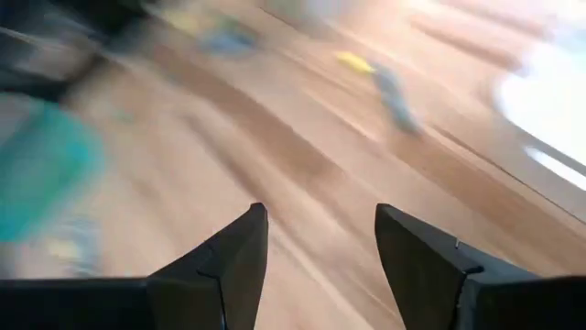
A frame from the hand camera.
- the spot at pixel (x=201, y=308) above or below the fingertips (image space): below
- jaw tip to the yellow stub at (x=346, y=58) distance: 29.3 cm
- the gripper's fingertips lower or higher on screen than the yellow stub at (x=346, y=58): lower
